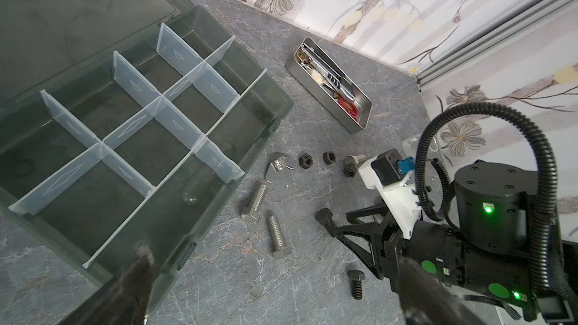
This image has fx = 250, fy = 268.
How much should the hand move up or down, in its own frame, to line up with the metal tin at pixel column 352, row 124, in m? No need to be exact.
down 0.13 m
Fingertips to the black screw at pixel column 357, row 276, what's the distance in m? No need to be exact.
0.34 m
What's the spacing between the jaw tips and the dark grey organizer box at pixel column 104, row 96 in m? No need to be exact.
0.29 m
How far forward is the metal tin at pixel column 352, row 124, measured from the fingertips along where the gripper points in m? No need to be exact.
0.38 m
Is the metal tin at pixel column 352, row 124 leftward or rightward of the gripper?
right
